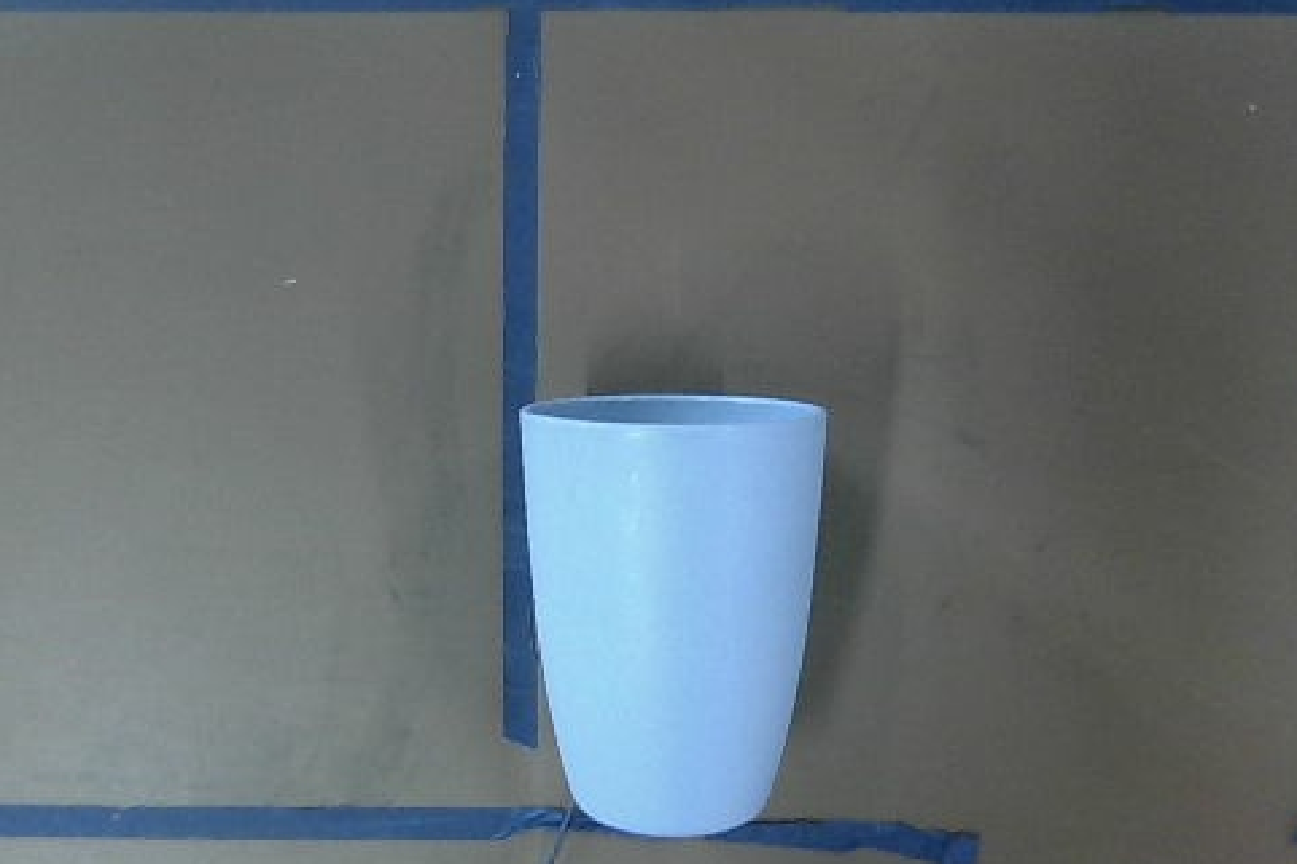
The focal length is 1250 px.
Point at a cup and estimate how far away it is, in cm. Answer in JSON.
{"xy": [671, 507], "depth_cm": 28.8}
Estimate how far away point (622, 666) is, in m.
0.301
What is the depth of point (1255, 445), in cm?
35.7
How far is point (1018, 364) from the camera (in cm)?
35.5
